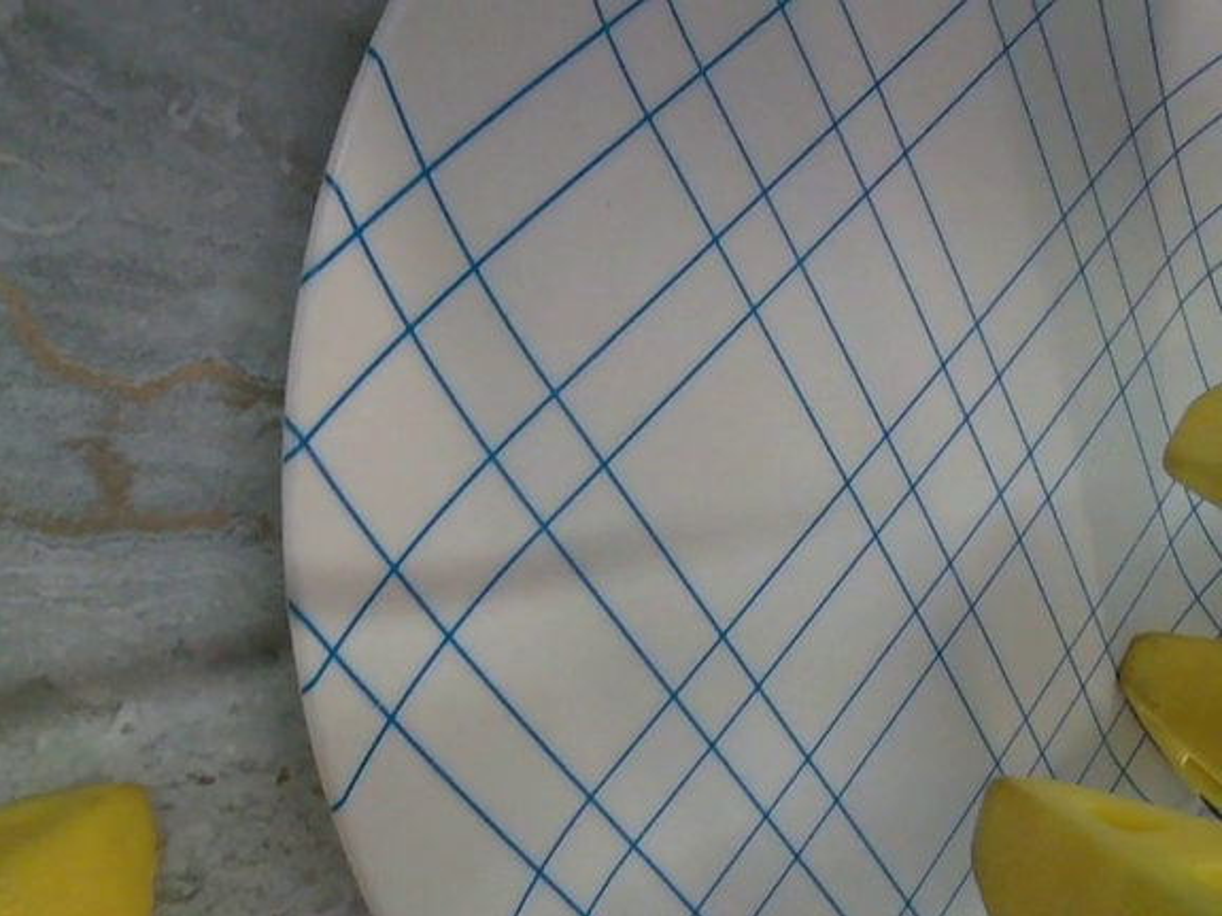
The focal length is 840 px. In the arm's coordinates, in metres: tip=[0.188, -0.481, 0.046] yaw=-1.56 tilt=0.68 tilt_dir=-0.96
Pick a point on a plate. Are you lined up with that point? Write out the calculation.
Plate: pixel (751, 349)
Going straight down, the gripper lands at: (478, 767)
Offset right in the image ≈ 0.048 m
Offset up in the image ≈ 0.057 m
Image right, in the arm's axes = (cos(yaw), sin(yaw)) = (cos(-1.56), sin(-1.56)) = (0.011, -1.000)
Image up, in the arm's axes = (-sin(yaw), cos(yaw)) = (1.000, 0.011)
Move = offset right · image right + offset up · image up = 0.048 · (0.011, -1.000) + 0.057 · (1.000, 0.011) = (0.058, -0.047) m
Goal = tip + move = (0.188, -0.481) + (0.058, -0.047) = (0.246, -0.528) m
Length of the move = √(0.058² + (-0.047)²) = 0.075 m
Lined up (within 0.02 m)? 0.075 ≥ 0.02, so no
